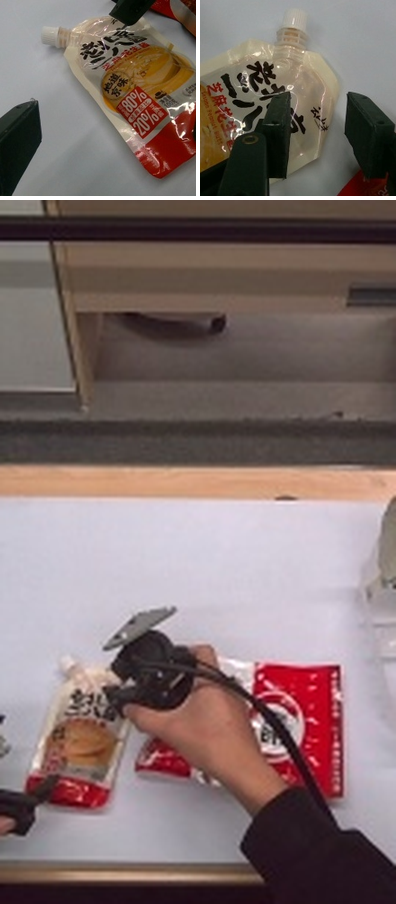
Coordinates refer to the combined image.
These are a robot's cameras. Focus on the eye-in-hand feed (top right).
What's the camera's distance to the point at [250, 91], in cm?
Depth: 13 centimeters.

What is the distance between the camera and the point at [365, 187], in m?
0.09 meters, roughly.

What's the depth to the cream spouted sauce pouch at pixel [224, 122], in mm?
The depth is 112 millimeters.

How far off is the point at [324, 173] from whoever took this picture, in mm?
The camera is 113 millimeters from the point at [324, 173].

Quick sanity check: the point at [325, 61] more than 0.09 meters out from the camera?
yes

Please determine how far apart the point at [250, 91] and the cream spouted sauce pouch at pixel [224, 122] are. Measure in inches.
~1 inch

